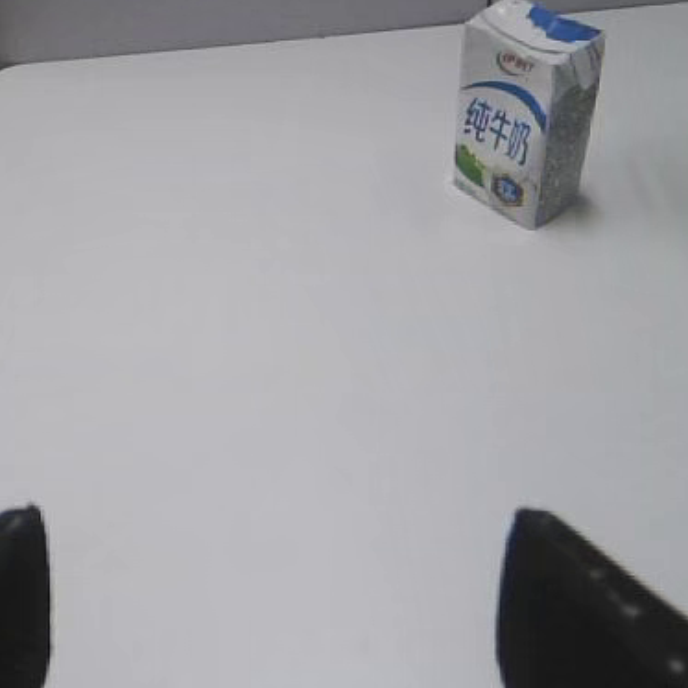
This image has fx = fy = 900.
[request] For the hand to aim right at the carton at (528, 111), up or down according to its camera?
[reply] Up
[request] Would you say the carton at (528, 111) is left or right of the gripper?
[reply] Right
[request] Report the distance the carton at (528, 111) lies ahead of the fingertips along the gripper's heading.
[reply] 13.9 inches
